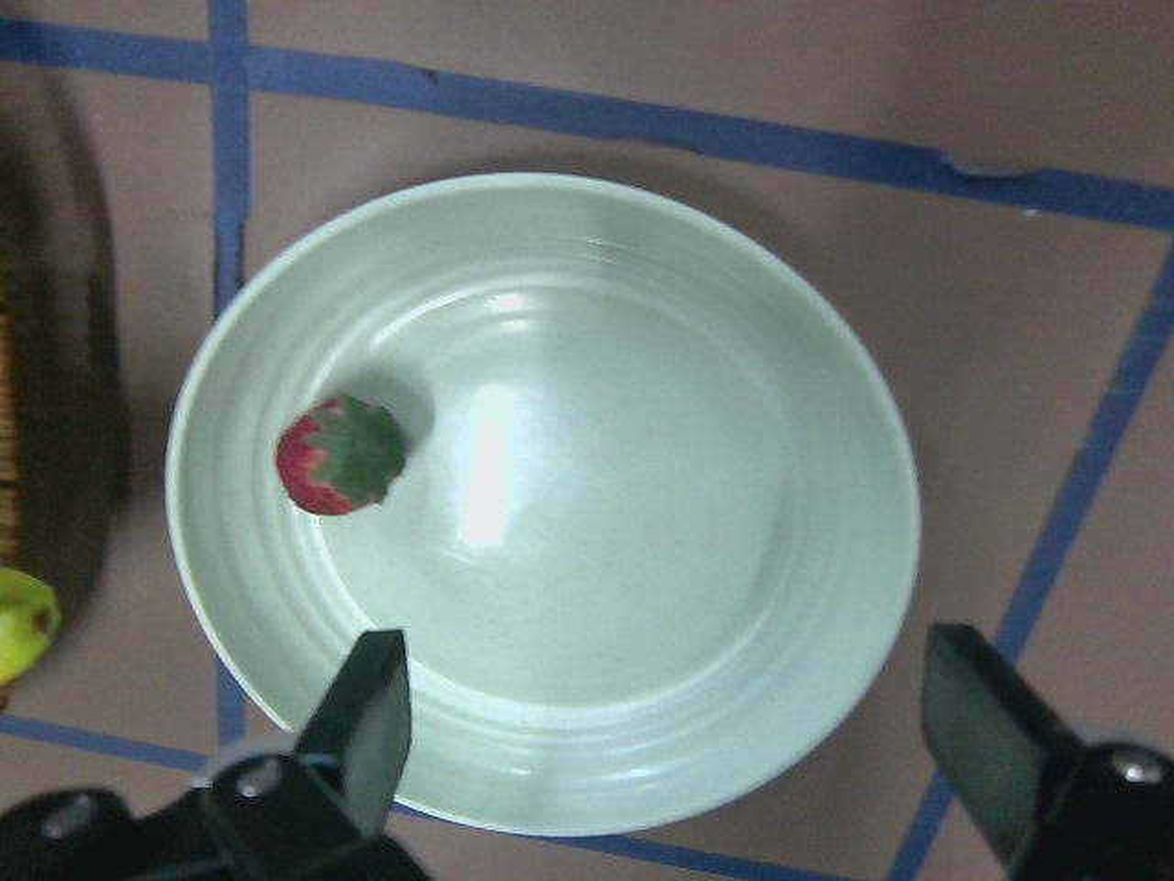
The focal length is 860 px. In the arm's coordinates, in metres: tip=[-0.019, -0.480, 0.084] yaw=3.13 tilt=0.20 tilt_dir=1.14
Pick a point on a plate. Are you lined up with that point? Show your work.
Plate: pixel (606, 553)
Spot straight below the gripper: (673, 464)
Offset right in the image ≈ -0.019 m
Offset up in the image ≈ -0.029 m
Image right, in the arm's axes = (cos(yaw), sin(yaw)) = (cos(3.13), sin(3.13)) = (-1.000, 0.012)
Image up, in the arm's axes = (-sin(yaw), cos(yaw)) = (-0.012, -1.000)
Move = offset right · image right + offset up · image up = -0.019 · (-1.000, 0.012) + (-0.029) · (-0.012, -1.000) = (0.019, 0.029) m
New position = tip + move = (-0.019, -0.480) + (0.019, 0.029) = (0.000, -0.451) m
Distance to move = √(0.019² + 0.029²) = 0.035 m
Lined up (within 0.02 m)? 0.035 ≥ 0.02, so no
